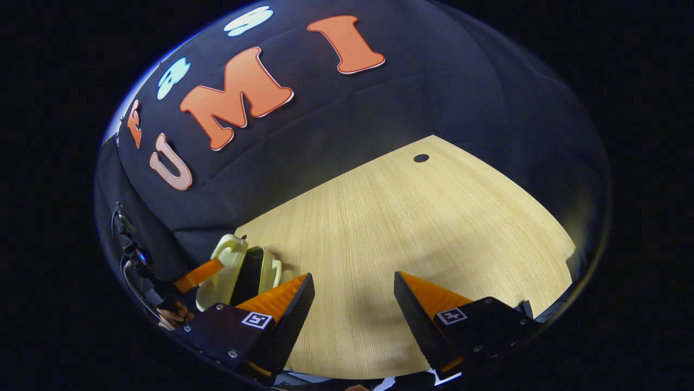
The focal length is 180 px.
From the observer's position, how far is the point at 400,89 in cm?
42.3

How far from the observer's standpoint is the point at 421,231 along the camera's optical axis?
321mm

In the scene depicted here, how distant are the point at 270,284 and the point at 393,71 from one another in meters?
0.75

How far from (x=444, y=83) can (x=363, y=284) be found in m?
0.71

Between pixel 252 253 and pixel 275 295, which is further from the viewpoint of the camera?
pixel 252 253

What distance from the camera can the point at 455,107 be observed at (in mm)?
467

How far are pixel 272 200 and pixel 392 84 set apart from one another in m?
0.65

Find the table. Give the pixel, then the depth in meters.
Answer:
[434, 228], 0.309 meters

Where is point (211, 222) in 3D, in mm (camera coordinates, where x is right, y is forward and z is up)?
(-670, 650, -123)

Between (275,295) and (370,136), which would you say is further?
(370,136)

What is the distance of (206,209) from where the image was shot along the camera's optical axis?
23.50 inches

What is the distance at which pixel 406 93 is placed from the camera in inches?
17.00

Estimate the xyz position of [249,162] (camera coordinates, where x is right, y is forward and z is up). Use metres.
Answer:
(-0.340, 0.515, 0.150)

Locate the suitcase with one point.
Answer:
[230, 263]

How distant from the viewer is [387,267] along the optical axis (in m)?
0.30

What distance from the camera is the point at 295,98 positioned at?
398 mm

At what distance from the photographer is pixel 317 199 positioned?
59.4 cm

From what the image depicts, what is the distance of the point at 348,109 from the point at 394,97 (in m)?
0.15
